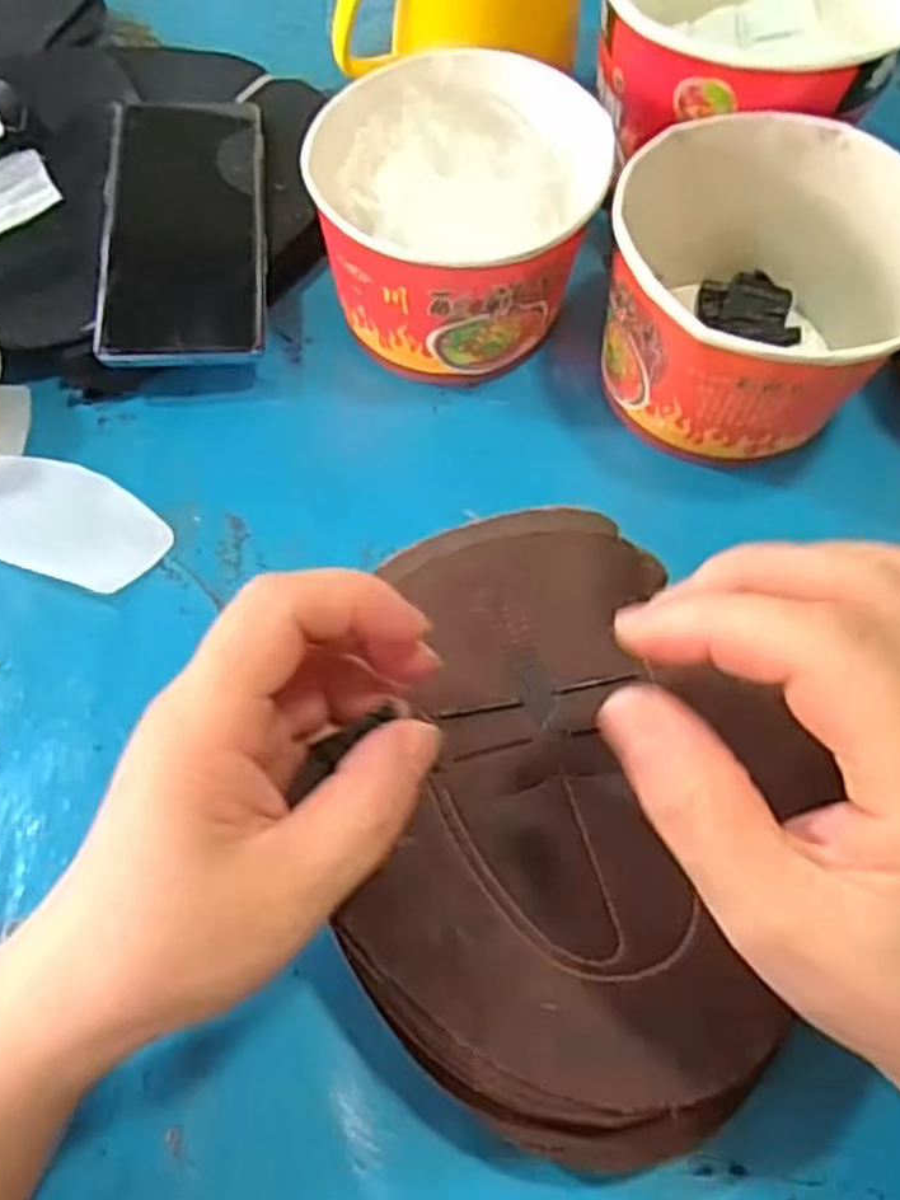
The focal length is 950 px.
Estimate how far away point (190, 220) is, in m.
0.433
